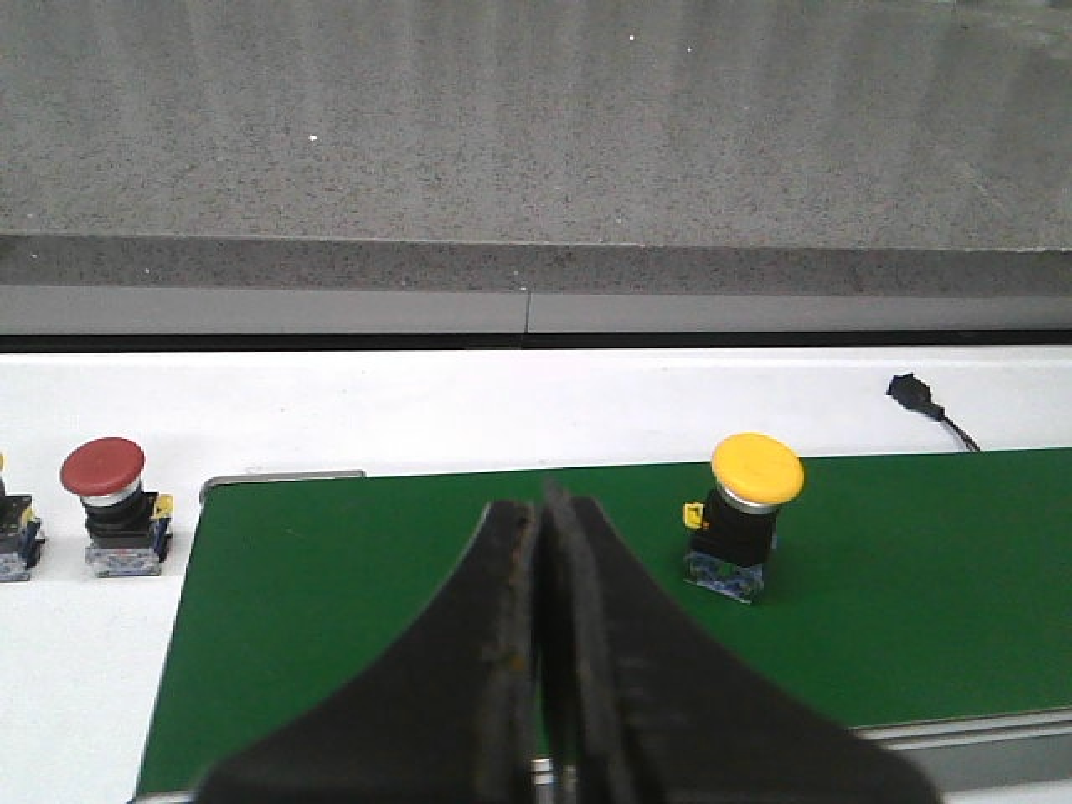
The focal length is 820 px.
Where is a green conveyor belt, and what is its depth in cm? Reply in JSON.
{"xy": [917, 603], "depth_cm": 38.4}
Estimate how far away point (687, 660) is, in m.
0.072
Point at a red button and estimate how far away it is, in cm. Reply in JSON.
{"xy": [103, 468], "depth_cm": 40.6}
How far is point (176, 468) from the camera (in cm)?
50.7
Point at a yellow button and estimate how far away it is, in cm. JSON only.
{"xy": [754, 464], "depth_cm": 35.0}
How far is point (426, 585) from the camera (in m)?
0.375
